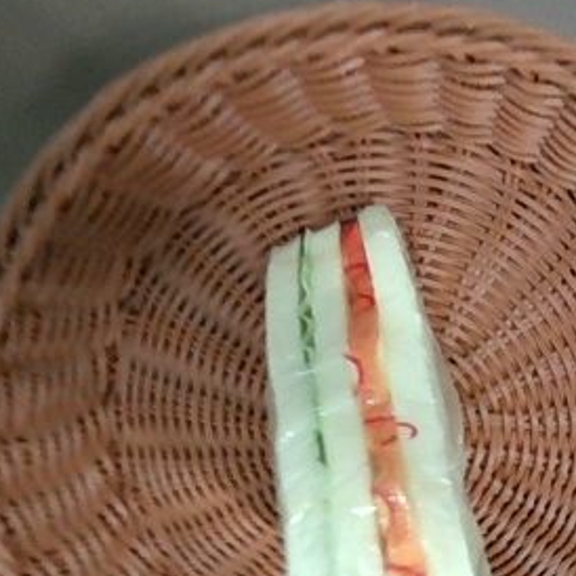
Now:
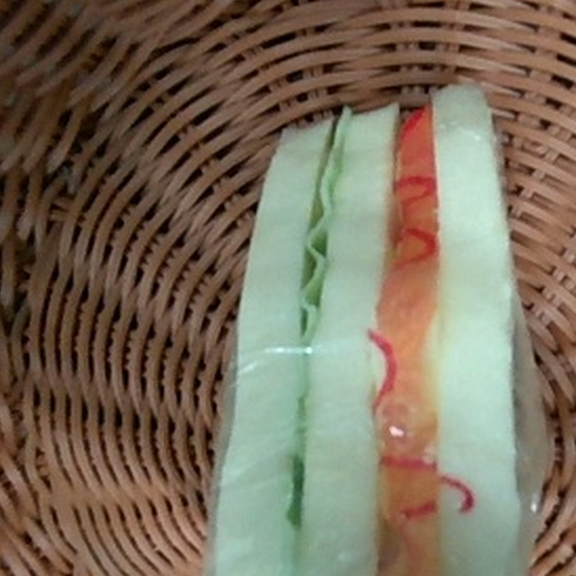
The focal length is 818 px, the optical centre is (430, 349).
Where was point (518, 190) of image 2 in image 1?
[420, 259]
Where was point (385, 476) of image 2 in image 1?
[367, 428]
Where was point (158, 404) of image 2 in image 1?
[214, 439]
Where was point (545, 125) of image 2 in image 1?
[430, 217]
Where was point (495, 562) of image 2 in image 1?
[432, 457]
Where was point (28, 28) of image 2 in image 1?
[110, 216]
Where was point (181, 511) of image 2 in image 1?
[239, 511]
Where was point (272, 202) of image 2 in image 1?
[273, 294]
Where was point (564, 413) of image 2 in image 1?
[477, 393]
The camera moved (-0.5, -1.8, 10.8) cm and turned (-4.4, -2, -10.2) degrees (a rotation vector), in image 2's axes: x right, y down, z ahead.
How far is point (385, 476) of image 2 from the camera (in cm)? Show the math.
In image 1: (367, 428)
Lens distortion: small
With the camera's turn undone = (367, 428) rotated by (4.4, 2, 10.2) degrees = (388, 355)
Parallax in y = 355 - 476 = -121 px
Pixels from centre = 355 - 349 = 6 px
Depth = (focal length * move down - pixels from centre * move ahead) / parallax = (818 * (-1.8) - 6 * 10.8) / (-121) = (-1472.4 - 64.8) / (-121) = -1537.2 / (-121) = 12.7 cm
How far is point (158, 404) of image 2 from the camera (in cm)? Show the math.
In image 1: (214, 439)
Lens distortion: small
With the camera's turn undone = (214, 439) rotated by (4.4, 2, 10.2) degrees = (238, 339)
Parallax in x = 238 - 158 = 80 px
Pixels from centre = 238 - 430 = -192 px
Depth = (focal length * move right - pixels from centre * move ahead) / parallax = (818 * (-0.5) - (-192) * 10.8) / 80 = (-409 - (-2073.6)) / 80 = 1664.6 / 80 = 20.8 cm
